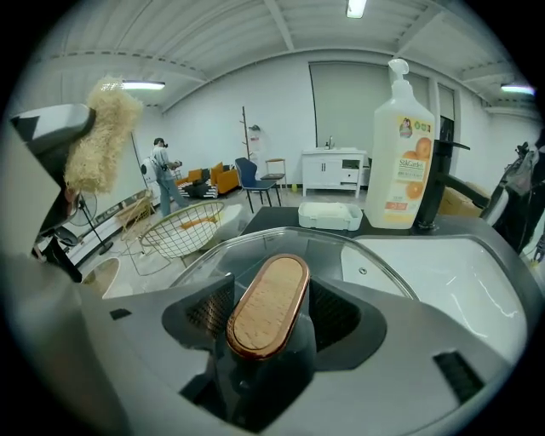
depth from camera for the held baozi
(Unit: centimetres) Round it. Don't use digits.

Not visible.

Determine whether the white soap dish is located at a distance greater than 10 centimetres from the camera.

Yes.

